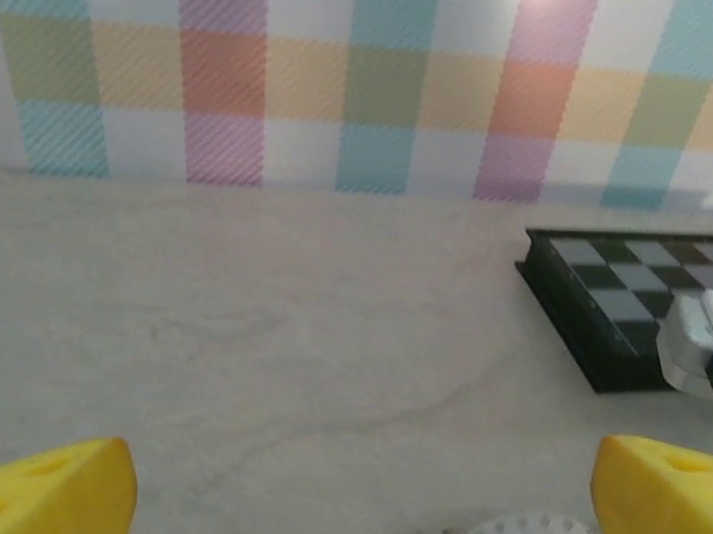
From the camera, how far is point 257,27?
0.572 meters

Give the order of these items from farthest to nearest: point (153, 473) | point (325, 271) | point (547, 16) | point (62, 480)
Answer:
point (547, 16) > point (325, 271) > point (153, 473) > point (62, 480)

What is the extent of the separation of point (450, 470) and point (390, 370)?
0.303ft

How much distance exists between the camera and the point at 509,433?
15.42 inches

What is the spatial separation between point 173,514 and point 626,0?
2.121ft

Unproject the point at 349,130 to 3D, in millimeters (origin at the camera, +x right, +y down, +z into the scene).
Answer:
(-8, -157, 644)

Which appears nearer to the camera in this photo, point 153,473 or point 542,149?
point 153,473

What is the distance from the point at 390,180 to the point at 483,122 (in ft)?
0.424

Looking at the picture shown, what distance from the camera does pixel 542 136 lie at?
67.3cm

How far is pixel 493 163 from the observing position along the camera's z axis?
0.686 m

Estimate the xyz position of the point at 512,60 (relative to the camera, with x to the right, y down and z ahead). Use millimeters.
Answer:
(174, -231, 619)

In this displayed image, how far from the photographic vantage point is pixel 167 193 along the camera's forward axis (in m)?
0.618

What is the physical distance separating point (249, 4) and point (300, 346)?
1.159 feet

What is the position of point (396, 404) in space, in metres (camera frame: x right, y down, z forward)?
(0.029, 0.098, 0.403)

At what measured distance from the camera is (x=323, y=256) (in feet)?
1.798

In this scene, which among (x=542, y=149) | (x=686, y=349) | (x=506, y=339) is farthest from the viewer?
(x=542, y=149)

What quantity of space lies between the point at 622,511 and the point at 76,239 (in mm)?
540

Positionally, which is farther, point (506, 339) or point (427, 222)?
point (427, 222)

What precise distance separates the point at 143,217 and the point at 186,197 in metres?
0.059

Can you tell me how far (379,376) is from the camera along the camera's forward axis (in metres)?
0.424

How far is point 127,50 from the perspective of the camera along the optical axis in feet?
1.873

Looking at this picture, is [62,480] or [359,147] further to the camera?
[359,147]

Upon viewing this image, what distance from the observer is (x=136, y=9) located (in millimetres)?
551
